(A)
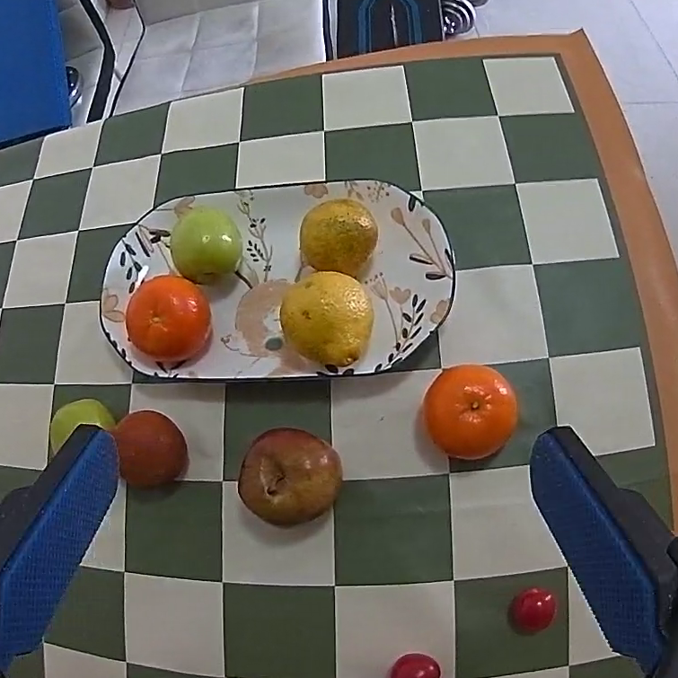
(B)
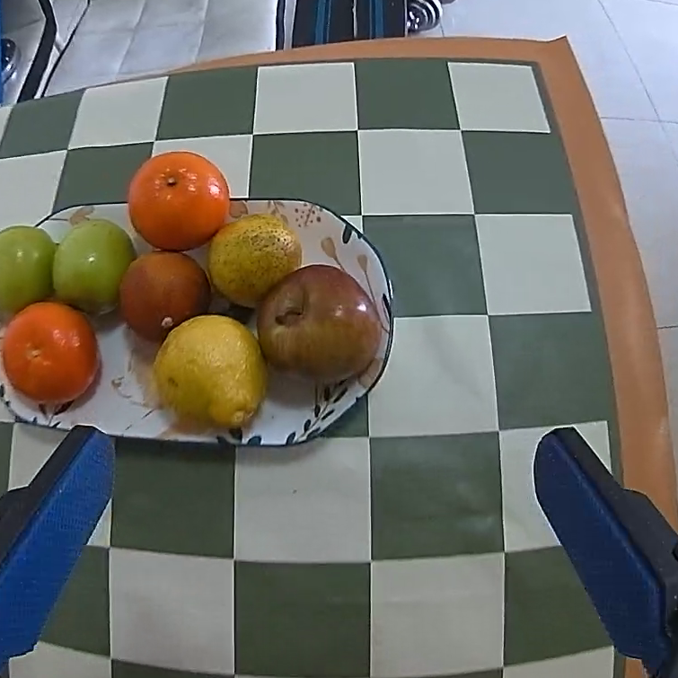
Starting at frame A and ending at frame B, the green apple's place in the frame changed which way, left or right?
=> left
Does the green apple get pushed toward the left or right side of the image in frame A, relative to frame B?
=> right
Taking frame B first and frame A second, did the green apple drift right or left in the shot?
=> right
